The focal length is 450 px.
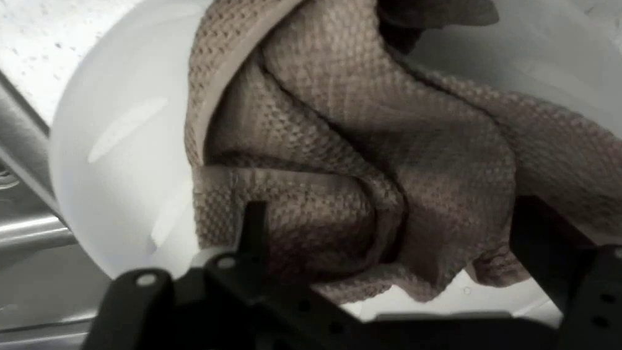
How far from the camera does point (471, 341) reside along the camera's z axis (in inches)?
3.42

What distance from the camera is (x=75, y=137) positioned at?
0.503 feet

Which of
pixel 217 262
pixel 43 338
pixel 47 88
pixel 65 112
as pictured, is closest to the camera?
pixel 217 262

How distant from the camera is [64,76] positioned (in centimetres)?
22.6

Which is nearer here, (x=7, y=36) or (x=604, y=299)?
(x=604, y=299)

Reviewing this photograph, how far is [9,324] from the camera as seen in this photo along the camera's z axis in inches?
17.22

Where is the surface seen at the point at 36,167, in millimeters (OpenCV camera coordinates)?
(-166, -5, 271)

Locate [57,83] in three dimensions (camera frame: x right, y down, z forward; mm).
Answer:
(-130, -47, 230)

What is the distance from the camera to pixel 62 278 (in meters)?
0.459

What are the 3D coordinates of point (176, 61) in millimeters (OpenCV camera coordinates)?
(-53, -44, 176)

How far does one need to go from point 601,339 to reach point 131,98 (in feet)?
0.538

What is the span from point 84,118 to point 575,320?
5.89 inches

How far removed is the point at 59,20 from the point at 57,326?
1.093ft

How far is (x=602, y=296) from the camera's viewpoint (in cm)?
9.2

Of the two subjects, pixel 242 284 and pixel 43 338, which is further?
pixel 43 338

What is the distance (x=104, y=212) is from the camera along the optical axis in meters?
0.183

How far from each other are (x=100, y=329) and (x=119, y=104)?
10.2cm

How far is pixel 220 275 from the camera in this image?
4.15 inches

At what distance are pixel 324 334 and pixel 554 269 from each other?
0.260ft

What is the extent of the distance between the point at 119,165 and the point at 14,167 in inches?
5.20

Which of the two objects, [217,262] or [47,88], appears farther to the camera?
[47,88]

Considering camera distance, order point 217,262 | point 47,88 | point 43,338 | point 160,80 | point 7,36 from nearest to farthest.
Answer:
1. point 217,262
2. point 160,80
3. point 7,36
4. point 47,88
5. point 43,338

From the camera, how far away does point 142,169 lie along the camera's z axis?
0.654ft
